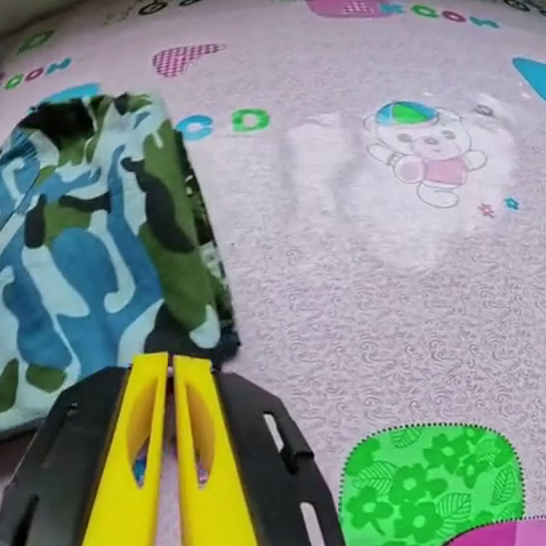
Of the surface at [212, 510] and the surface at [19, 112], the camera is farther from the surface at [19, 112].
The depth of the surface at [465, 545] is 199 mm.
The straight-line distance between the surface at [123, 56] and the surface at [141, 176] is 386 mm.
The surface at [123, 56] sits 535 mm from the camera.
The surface at [340, 63] appears at a camera distance of 460 mm.
The surface at [247, 37] and the surface at [141, 176] differ in depth, and the closer of them is the surface at [141, 176].
The straight-line distance between the surface at [465, 545] and the surface at [340, 63] is 515 mm.
The estimated distance from the surface at [212, 510] to the surface at [247, 37] is 602 mm.
